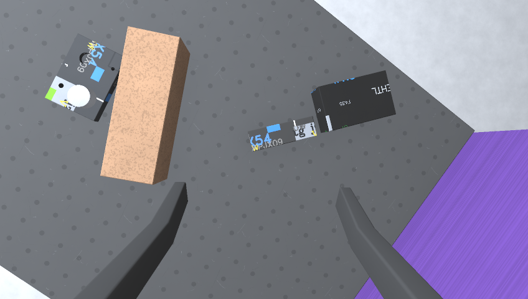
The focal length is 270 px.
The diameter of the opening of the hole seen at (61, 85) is 0.6 cm.
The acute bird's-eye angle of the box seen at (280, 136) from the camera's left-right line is 14 deg.
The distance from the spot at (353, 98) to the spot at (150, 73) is 25.7 cm.
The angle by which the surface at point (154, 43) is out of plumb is 90 deg.
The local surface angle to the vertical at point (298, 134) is 90 deg.
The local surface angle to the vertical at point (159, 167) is 1 deg.
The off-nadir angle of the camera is 4 deg.
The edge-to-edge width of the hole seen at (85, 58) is 1.6 cm.
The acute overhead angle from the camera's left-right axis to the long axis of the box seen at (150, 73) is 79 deg.
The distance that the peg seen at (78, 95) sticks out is 1.5 cm.
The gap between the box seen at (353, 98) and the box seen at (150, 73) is 17.9 cm.
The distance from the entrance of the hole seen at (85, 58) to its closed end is 0.6 cm.
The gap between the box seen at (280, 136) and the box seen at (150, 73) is 10.0 cm.
